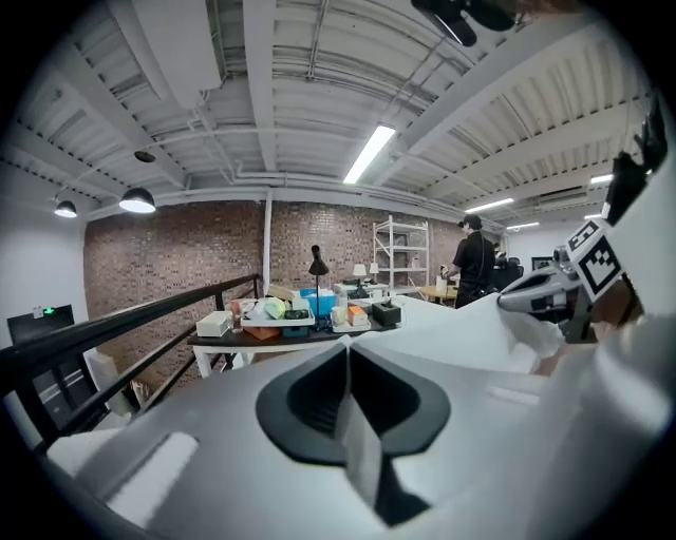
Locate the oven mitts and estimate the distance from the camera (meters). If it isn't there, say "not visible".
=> not visible
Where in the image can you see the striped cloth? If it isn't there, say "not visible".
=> not visible
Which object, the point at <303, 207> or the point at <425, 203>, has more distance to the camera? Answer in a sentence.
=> Between the point at <303, 207> and the point at <425, 203>, the greater distance from the camera belongs to the point at <425, 203>.
